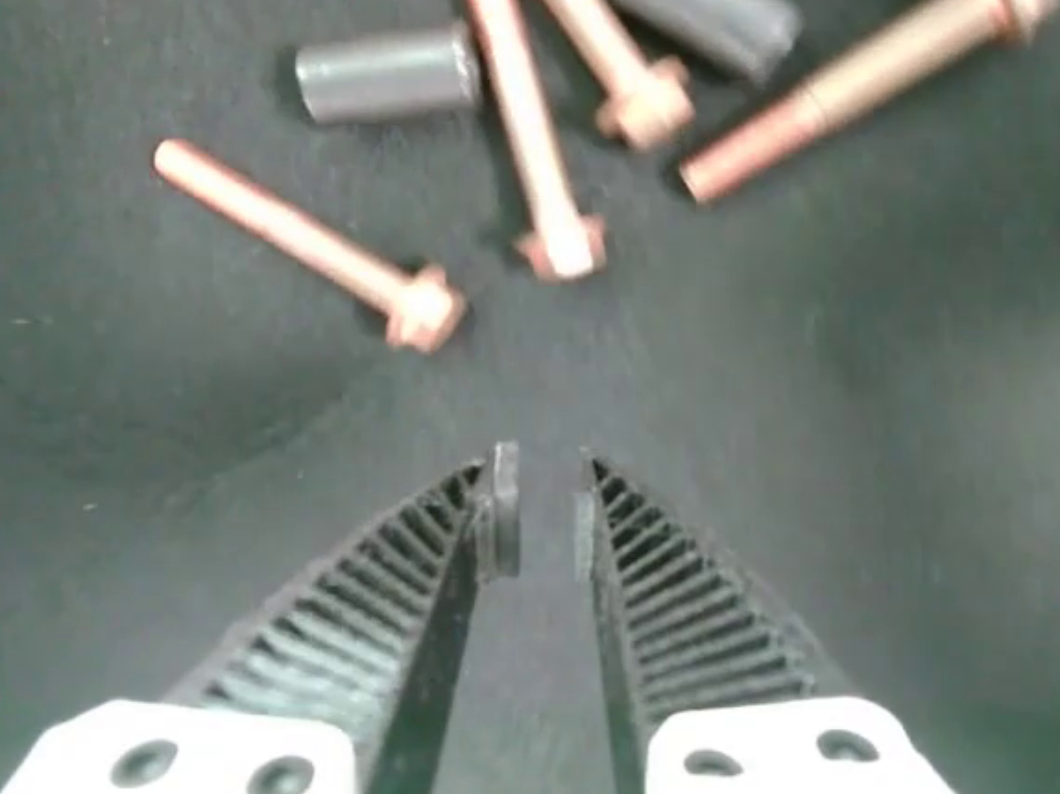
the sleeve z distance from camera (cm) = 16.8
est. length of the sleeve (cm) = 3.6
